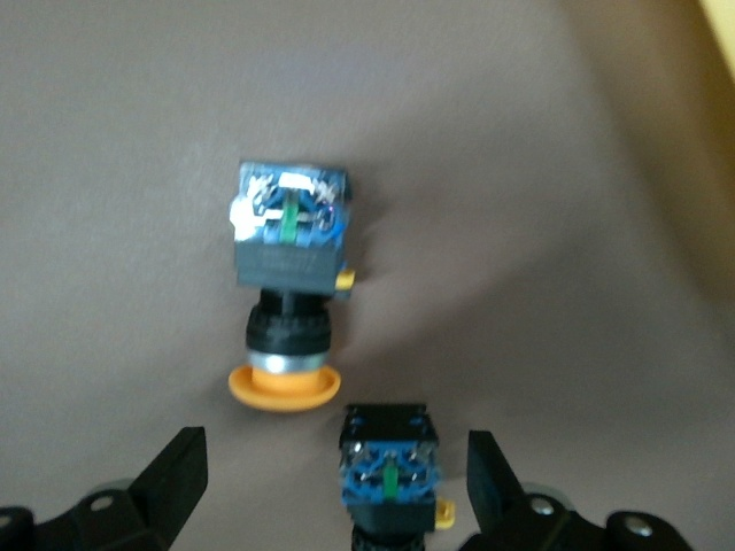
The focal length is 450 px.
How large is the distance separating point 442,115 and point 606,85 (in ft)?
0.19

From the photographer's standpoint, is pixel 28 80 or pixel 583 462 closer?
pixel 28 80

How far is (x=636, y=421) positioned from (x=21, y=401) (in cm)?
25.2

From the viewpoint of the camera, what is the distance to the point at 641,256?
16.6 cm

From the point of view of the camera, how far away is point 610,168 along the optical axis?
0.16 m

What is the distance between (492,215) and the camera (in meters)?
0.17

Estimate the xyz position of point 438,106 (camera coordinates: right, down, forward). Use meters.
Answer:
(0.024, -0.061, 0.157)

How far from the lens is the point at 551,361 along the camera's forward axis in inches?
6.92

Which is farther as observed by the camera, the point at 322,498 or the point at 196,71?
the point at 322,498

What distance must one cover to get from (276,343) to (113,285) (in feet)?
0.25

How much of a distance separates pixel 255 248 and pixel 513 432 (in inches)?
5.00

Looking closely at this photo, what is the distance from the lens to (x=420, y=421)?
0.17 meters

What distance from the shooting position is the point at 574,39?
15.1 cm

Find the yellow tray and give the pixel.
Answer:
(719, 35)

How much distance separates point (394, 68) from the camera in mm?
155

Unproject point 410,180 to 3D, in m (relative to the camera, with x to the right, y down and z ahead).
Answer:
(0.015, -0.035, 0.162)

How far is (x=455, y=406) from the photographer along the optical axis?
0.591 ft
